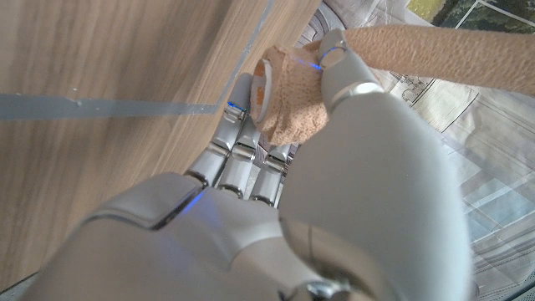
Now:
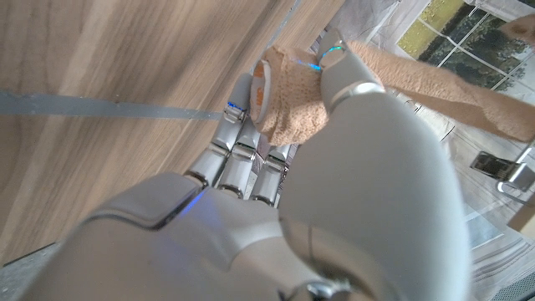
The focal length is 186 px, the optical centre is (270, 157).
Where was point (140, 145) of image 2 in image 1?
[123, 149]
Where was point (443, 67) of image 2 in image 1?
[462, 27]
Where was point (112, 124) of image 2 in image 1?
[78, 126]
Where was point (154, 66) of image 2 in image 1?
[119, 47]
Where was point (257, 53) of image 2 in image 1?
[250, 31]
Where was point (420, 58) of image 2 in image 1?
[435, 21]
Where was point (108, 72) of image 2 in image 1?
[51, 56]
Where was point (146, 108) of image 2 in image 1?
[120, 104]
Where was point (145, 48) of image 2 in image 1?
[101, 22]
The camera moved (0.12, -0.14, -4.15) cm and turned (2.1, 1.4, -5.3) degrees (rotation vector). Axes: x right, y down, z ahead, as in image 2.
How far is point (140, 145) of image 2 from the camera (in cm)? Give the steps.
Same point in image 1: (123, 149)
Lens distortion: small
Corrected for the turn = (123, 149) rotated by (-2.1, -1.4, 5.3) degrees = (117, 142)
Disparity in x = 117 − 140 = -23 px
Pixels from centre = 117 − 270 = -153 px
Depth = (focal length × move right − pixels from centre × move ahead) / disparity = (186 × 0.12 − (-153) × (-4.15)) / (-23) = (22.32 − 634.95) / (-23) = -612.63 / (-23) = 26.6 cm
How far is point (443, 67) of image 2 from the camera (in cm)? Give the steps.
Same point in image 1: (462, 27)
Lens distortion: small, but non-square pixels can throw off triangulation
Depth by eye ≈ 51.1 cm
